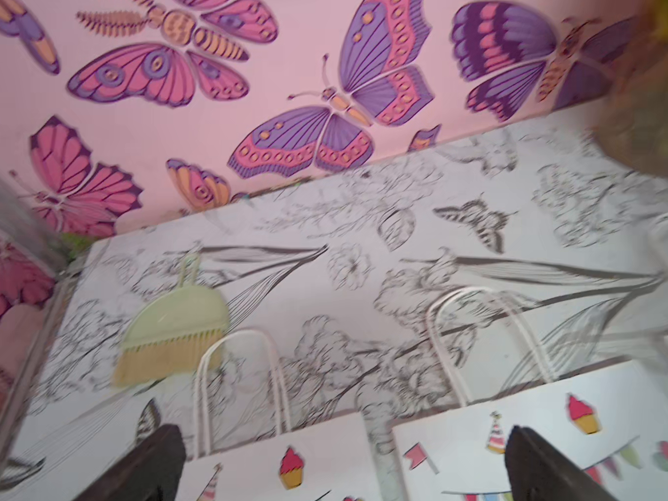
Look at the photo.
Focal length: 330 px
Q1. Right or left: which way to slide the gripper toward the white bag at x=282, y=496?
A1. left

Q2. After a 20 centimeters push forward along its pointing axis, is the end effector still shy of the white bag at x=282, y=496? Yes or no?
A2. no

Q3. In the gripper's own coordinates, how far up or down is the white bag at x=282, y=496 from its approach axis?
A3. 17.8 centimeters down

